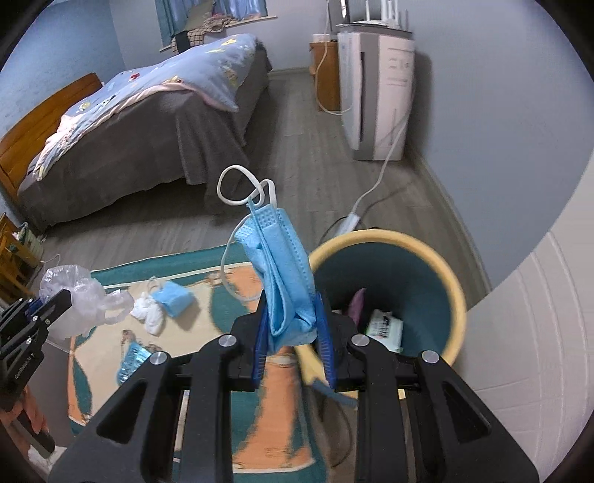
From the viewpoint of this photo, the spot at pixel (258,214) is 12.3 cm away.
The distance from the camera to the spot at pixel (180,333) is 31.7 cm.
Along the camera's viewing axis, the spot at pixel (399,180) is 82.9 cm out.
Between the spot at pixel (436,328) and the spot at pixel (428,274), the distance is 9.1 cm.
